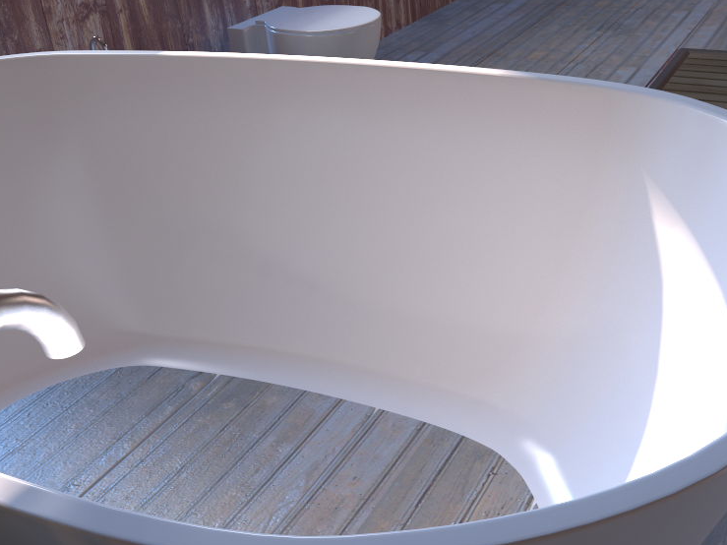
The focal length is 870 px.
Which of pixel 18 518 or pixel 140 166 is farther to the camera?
pixel 140 166

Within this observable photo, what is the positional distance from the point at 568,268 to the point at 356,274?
0.47m

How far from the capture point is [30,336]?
80.7 inches

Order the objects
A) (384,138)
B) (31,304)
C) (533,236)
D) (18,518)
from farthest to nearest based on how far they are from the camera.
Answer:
(384,138) → (533,236) → (31,304) → (18,518)

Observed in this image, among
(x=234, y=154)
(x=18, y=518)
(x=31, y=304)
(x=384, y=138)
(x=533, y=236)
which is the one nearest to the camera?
(x=18, y=518)

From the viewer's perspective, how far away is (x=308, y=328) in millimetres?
1928

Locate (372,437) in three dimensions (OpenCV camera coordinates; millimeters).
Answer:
(18, 326, 1738)

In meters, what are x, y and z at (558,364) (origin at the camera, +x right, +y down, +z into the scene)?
(0.36, 0.17, 1.62)

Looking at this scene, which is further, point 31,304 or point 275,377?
point 275,377

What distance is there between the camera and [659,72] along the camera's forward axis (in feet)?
11.6

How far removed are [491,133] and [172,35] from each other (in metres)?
1.90

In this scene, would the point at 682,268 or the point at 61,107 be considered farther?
the point at 61,107

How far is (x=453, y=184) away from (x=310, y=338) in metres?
0.49

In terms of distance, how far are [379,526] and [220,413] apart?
19.0 inches

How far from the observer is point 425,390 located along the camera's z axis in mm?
1796

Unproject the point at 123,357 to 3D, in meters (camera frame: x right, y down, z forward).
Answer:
(-0.55, 0.20, 2.06)

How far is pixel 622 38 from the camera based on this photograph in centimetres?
401

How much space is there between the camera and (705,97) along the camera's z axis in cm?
320

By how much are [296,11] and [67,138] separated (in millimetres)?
1520

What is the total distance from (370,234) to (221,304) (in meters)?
0.42

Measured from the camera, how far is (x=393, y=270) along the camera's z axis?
1802 millimetres

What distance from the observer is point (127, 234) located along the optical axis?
206 centimetres

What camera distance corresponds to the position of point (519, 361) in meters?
1.68
